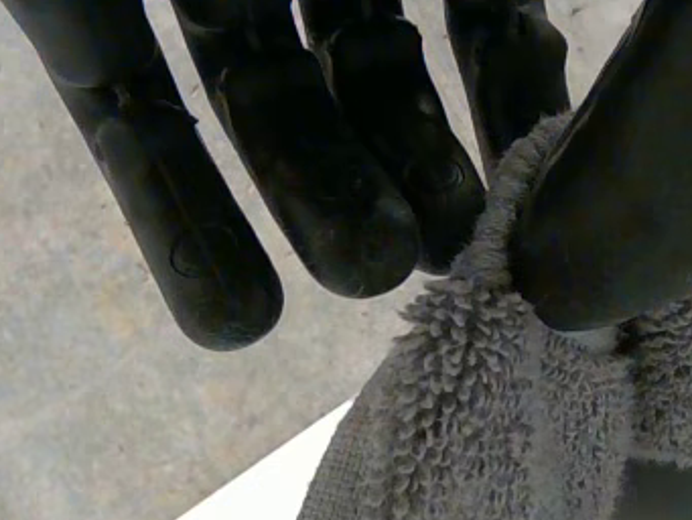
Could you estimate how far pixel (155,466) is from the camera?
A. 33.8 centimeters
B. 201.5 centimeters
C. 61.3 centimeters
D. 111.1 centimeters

C. 61.3 centimeters

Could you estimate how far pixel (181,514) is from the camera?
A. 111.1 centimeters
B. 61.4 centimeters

B. 61.4 centimeters

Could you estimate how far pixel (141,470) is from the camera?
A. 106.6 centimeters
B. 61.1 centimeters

B. 61.1 centimeters

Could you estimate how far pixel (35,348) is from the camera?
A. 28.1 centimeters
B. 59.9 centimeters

B. 59.9 centimeters

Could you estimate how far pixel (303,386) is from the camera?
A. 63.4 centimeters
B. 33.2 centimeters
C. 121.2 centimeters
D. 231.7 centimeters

A. 63.4 centimeters

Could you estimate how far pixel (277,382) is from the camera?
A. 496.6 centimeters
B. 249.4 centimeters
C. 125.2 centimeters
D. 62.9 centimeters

D. 62.9 centimeters

